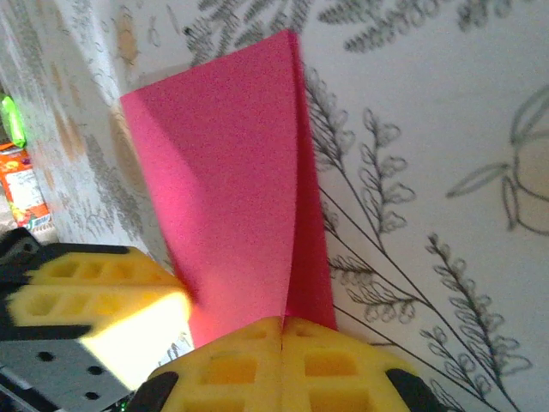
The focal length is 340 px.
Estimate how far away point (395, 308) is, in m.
0.067
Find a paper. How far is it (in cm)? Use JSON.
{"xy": [220, 129], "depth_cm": 9.3}
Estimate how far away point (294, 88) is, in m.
0.069
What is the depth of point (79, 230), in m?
0.361
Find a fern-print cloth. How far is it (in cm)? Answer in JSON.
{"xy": [427, 90], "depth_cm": 5.0}
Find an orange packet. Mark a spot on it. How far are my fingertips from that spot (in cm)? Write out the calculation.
Where the fingertips would meet: pixel (281, 333), depth: about 9.3 cm
Orange packet: pixel (20, 184), depth: about 52.7 cm
Ahead = object depth - fingertip depth = 52.7 - 9.3 = 43.4 cm
Right of the fingertips: about -41.0 cm
Down from the fingertips: about -7.0 cm
Distance = sqrt(ahead^2 + right^2 + down^2) = sqrt(43.4^2 + (-41.0)^2 + (-7.0)^2) = 60.1 cm
